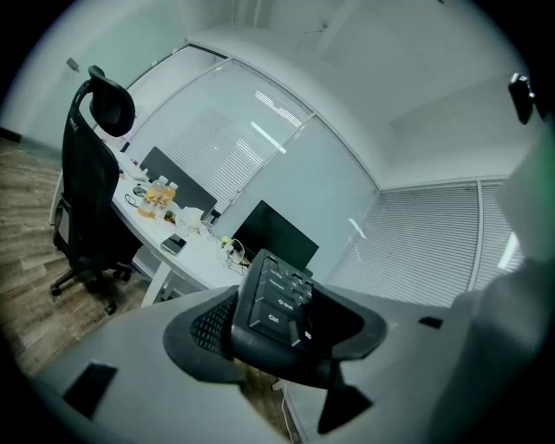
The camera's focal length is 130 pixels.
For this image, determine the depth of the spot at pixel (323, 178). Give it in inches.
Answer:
That's 49.6 inches.
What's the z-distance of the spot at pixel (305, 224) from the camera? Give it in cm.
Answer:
The camera is 123.9 centimeters from the spot at pixel (305, 224).
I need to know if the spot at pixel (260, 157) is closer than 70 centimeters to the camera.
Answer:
No.
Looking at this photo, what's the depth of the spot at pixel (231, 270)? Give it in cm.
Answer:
71.2 centimeters or so.
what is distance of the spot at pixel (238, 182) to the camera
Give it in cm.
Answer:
That's 105.0 centimeters.
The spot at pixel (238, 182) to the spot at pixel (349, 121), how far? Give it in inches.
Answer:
Just about 61.7 inches.
